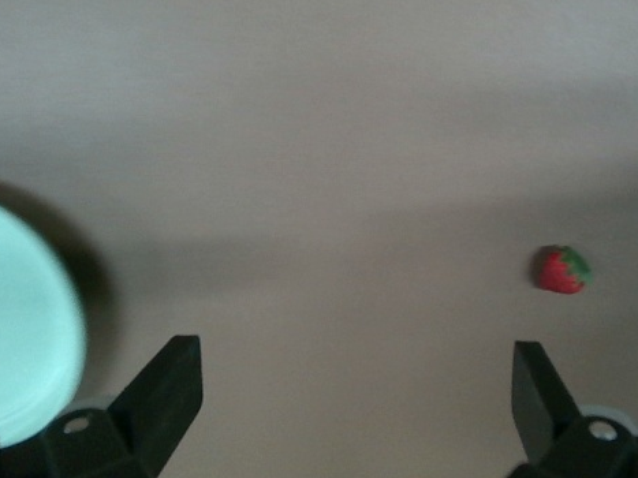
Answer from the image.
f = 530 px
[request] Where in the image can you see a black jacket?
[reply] Can't see any black jacket
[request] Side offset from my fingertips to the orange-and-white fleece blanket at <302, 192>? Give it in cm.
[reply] Can't see any orange-and-white fleece blanket
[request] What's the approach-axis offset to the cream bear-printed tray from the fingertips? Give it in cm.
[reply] No cream bear-printed tray visible
